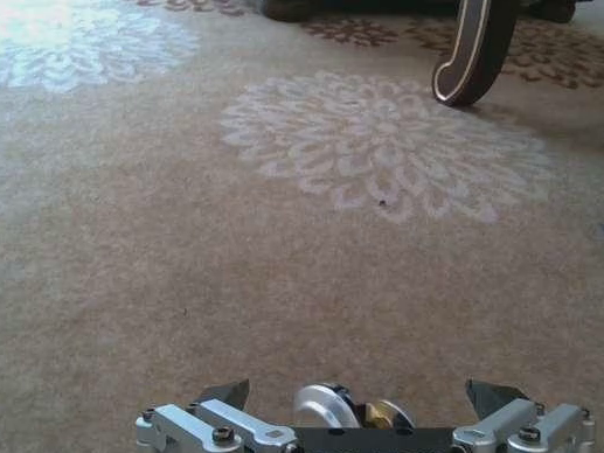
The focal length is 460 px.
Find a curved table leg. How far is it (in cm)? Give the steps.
Position in the image: (465, 76)
Edge pixels: (452, 40), (503, 60)
Size in pixels = √((503 - 452)² + (60 - 40)²) = 55 px
Actual size ≈ 8.1 cm
Depth = focal length · actual size / size in pixels = 460 · 8.1 / 55 = 67.7 cm
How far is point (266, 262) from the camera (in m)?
0.39
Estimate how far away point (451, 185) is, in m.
0.53
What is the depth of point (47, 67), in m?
0.67
